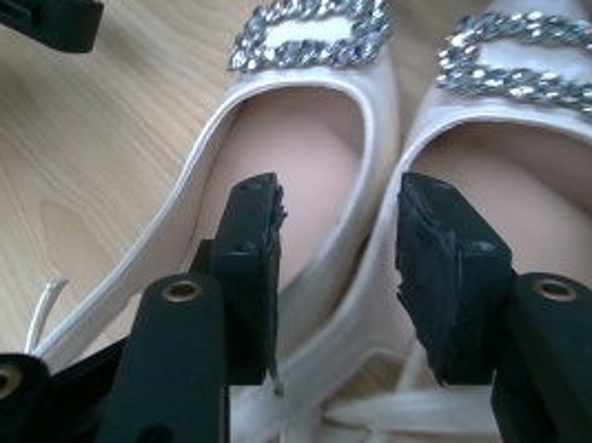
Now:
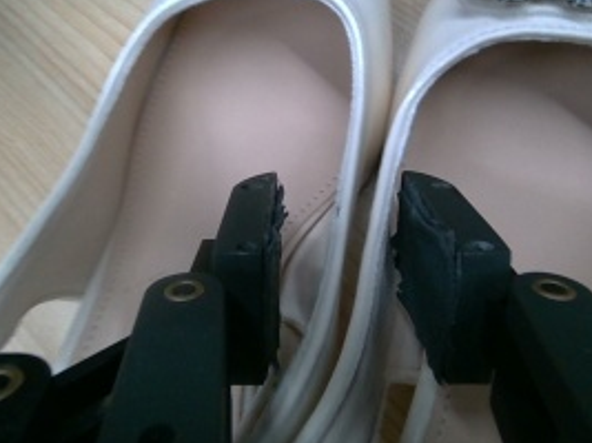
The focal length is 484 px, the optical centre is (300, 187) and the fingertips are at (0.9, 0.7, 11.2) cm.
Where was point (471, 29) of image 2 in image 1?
[448, 113]
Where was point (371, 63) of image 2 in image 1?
[380, 134]
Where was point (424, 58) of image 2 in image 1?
[422, 134]
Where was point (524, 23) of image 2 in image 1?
[482, 109]
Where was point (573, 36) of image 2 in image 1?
[514, 118]
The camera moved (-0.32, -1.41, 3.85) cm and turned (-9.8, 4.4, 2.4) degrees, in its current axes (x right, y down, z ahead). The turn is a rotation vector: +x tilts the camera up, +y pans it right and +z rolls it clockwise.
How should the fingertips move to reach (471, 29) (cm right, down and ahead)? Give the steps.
In image 1: (448, 113)
Lens distortion: small
Without the rotation = (448, 113) rotated by (9.8, -4.4, -2.4) degrees = (409, 22)
Disparity in x = 409 − 471 = -62 px
Pixels from centre = 409 − 300 = 109 px
Depth = (focal length × move right − pixels from centre × move ahead) / disparity = (484 × (-0.32) − 109 × 3.85) / (-62) = (-154.88 − 419.65) / (-62) = -574.53 / (-62) = 9.3 cm
Right of the camera = (x − centre x) × depth / focal length = (471 − 300) × 9.3 / 484 = 3.3 cm
Down from the camera = (y − centre y) × depth / focal length = (29 − 187) × 9.3 / 484 = -3.0 cm
From the fingertips = (right, down, depth) − fingertips = (3.3, -3.0, 9.3) − (0.9, 0.7, 11.2) = (2.4, -3.7, -1.9) cm
Would closing now pinch that exact spot? no
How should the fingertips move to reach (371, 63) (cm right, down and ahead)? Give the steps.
In image 1: (380, 134)
Lens distortion: small
Without the rotation = (380, 134) rotated by (9.8, -4.4, -2.4) degrees = (340, 46)
Disparity in x = 340 − 371 = -31 px
Pixels from centre = 340 − 300 = 40 px
Depth = (focal length × move right − pixels from centre × move ahead) / disparity = (484 × (-0.32) − 40 × 3.85) / (-31) = (-154.88 − 154) / (-31) = -308.88 / (-31) = 10.0 cm
Right of the camera = (x − centre x) × depth / focal length = (371 − 300) × 10.0 / 484 = 1.5 cm
Down from the camera = (y − centre y) × depth / focal length = (63 − 187) × 10.0 / 484 = -2.6 cm
From the fingertips = (right, down, depth) − fingertips = (1.5, -2.6, 10.0) − (0.9, 0.7, 11.2) = (0.6, -3.3, -1.2) cm
Would closing now pinch that exact spot? no
